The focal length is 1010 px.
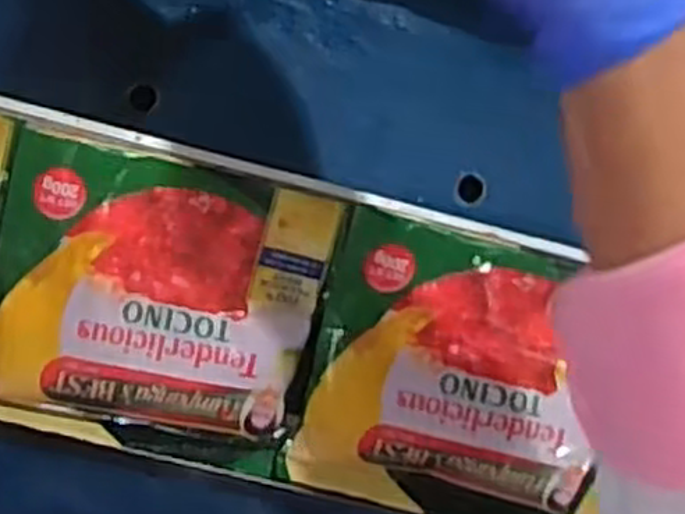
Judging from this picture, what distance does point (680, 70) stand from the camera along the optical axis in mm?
325

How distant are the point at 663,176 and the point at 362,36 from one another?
0.636 ft

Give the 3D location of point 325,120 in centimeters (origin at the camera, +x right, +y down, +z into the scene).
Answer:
(-1.1, -6.3, 48.3)

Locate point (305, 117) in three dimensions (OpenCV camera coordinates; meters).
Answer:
(-0.020, -0.065, 0.481)

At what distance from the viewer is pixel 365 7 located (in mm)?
479

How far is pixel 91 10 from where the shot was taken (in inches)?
17.58

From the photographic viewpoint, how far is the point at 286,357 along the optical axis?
1.526 ft

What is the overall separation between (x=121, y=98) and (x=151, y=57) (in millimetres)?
23

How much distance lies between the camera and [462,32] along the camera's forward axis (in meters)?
0.49

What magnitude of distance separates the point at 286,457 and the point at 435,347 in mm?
85

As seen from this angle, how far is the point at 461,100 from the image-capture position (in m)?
0.49

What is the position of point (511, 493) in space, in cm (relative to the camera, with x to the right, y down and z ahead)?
(7.6, 11.2, 49.4)

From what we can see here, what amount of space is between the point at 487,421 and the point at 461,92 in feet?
0.50

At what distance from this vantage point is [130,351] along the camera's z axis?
1.439ft

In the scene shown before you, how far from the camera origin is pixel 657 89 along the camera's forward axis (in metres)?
0.32

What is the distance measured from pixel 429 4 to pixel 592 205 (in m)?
0.17

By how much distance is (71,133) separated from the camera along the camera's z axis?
42.2cm
